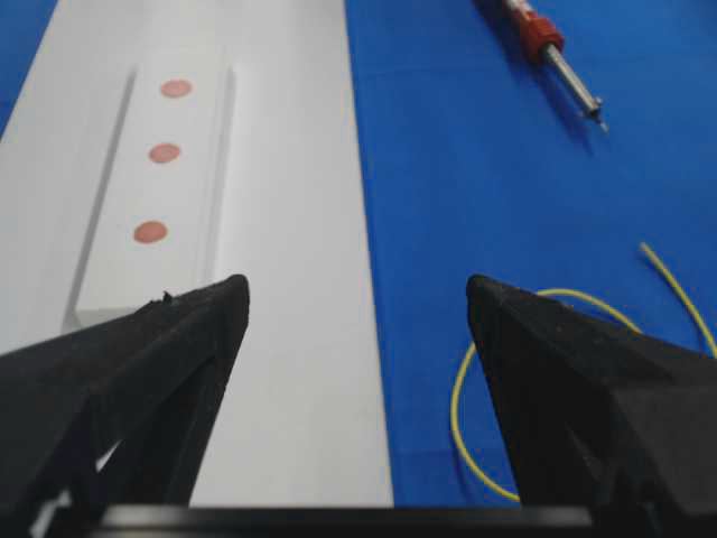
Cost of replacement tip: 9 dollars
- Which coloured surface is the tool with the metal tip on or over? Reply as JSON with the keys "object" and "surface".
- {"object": "tool with the metal tip", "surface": "blue"}
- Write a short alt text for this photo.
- Two dark gripper fingers reach over a work surface that is partly white and partly blue, with several items lying on it.
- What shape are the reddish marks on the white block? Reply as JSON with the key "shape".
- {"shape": "round"}
- Tell me how far it is between the spot at (193, 90) and the spot at (537, 432). In centimetres, please.
- roughly 38.1 cm
- what's the real distance the spot at (450, 319) to the soldering iron at (548, 50)
In centimetres, please.
- roughly 22.6 cm
- depth from camera for the spot at (528, 413)
In centimetres, please.
- roughly 12.5 cm
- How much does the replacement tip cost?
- The replacement tip costs 9 dollars.
- Give me the depth of the spot at (37, 269). In centimetres, please.
- roughly 37.6 cm
